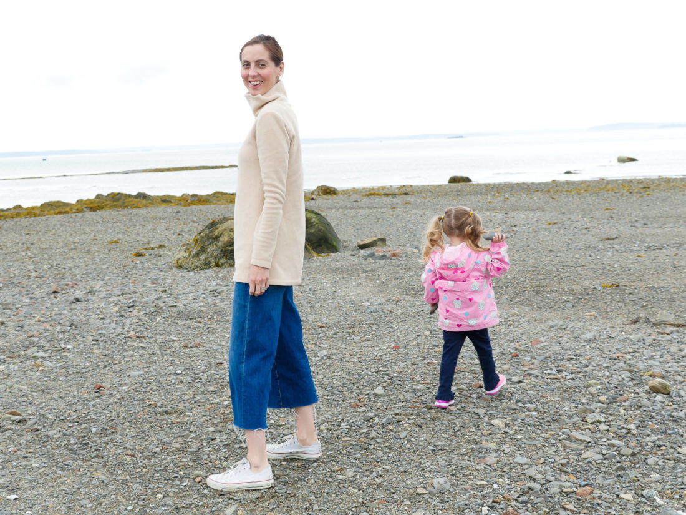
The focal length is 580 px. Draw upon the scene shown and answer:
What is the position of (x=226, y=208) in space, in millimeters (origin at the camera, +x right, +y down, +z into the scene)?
(-4419, -1872, 21969)

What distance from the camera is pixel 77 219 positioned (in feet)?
65.1

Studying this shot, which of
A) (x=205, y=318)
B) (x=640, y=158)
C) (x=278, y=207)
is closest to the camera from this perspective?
(x=278, y=207)

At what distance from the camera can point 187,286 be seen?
31.7 ft

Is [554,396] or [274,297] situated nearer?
[274,297]

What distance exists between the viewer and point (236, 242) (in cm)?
343

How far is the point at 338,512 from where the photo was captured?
3.38 metres

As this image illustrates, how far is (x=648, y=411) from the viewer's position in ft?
14.7

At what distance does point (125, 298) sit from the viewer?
8.98 m

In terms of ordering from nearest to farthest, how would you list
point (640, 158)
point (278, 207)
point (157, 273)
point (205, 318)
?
point (278, 207) < point (205, 318) < point (157, 273) < point (640, 158)

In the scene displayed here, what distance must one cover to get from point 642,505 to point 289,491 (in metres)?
2.08

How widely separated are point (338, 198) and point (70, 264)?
1692 cm

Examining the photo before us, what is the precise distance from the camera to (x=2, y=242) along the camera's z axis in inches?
598

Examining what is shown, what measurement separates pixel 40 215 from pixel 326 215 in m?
12.0

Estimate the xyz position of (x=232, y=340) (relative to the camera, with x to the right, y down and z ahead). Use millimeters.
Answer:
(-668, 501, 3490)

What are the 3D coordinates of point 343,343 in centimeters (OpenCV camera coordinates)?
(0, 98, 665)

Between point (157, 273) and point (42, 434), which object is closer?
point (42, 434)

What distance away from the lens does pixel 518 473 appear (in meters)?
3.70

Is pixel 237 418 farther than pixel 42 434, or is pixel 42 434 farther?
pixel 42 434

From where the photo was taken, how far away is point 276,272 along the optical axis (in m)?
3.38

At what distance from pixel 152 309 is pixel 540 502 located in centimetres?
629

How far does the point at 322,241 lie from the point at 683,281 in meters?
6.77

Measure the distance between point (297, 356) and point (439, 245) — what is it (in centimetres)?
155
